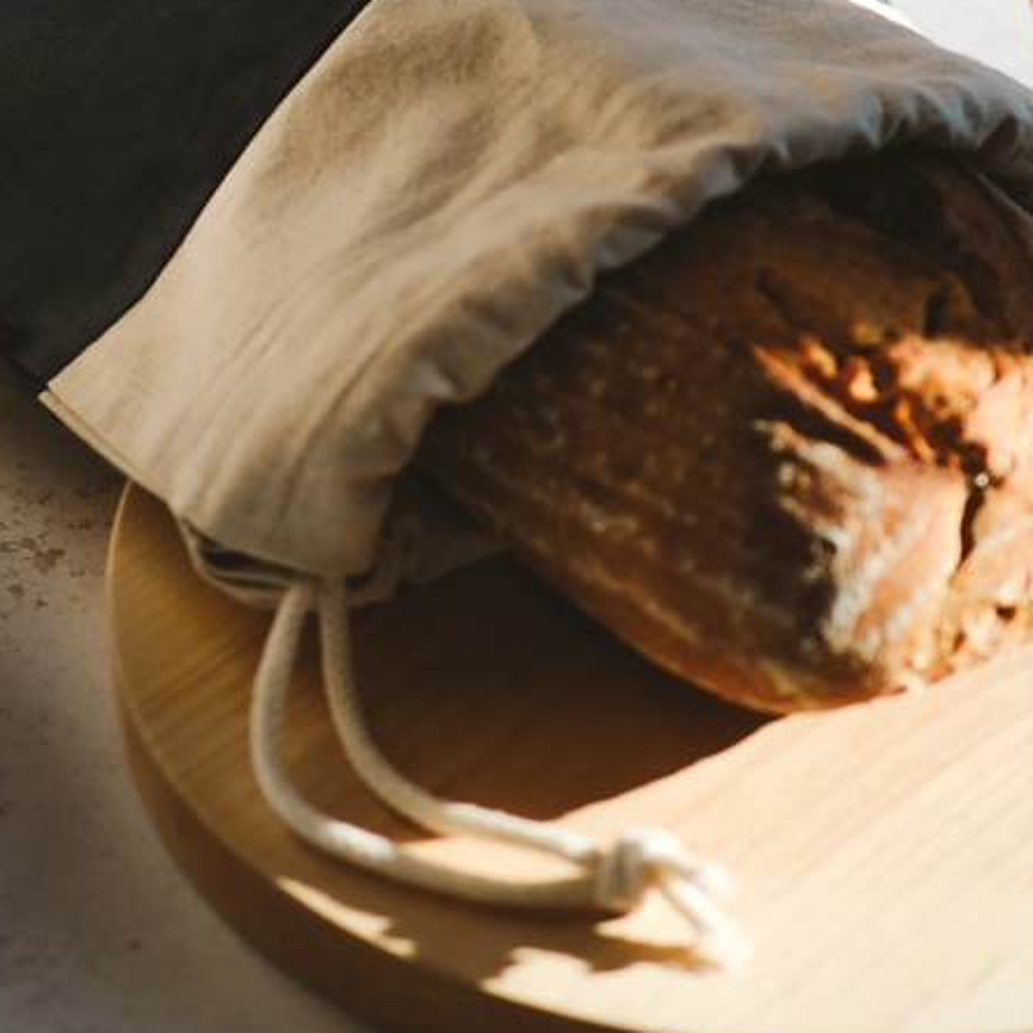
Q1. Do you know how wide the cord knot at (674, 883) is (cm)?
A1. It measures about 1.4 centimeters.

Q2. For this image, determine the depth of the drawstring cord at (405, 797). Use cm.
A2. Close to 60.8 centimeters.

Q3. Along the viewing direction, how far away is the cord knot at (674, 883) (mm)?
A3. Around 593 millimeters.

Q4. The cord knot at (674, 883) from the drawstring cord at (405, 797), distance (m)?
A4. roughly 0.046 meters

